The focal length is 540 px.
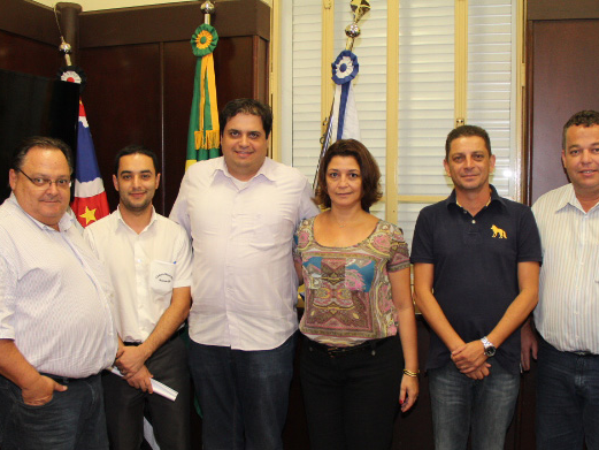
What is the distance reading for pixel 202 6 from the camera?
10.0 ft

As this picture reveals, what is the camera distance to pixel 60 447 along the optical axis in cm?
173

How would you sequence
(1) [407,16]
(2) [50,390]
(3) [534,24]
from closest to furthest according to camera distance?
(2) [50,390], (3) [534,24], (1) [407,16]

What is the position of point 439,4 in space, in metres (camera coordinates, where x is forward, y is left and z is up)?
(3.18, -0.84, 1.32)

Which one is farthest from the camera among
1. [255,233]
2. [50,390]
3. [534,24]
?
[534,24]

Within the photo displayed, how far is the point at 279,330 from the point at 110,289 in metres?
0.63

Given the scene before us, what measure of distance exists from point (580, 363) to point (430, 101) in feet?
5.96

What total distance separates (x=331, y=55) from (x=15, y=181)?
7.00ft

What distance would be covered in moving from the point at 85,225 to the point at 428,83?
214 centimetres

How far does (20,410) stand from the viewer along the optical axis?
5.58 ft

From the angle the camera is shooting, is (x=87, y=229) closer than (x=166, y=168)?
Yes

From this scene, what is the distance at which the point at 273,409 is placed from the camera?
80.8 inches

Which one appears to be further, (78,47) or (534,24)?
(78,47)

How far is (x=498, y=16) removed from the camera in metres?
3.10

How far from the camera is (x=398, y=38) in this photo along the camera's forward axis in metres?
3.23

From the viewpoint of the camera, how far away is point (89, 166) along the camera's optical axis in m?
3.11

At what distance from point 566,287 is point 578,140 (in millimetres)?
530

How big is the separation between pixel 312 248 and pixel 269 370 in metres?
0.51

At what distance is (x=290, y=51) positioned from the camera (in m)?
3.41

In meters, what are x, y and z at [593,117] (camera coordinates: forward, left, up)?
(1.90, -1.07, 0.39)

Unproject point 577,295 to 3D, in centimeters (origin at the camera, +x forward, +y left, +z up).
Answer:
(187, -99, -25)

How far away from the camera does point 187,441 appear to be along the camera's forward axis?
7.16 ft

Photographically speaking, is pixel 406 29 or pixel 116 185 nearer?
pixel 116 185
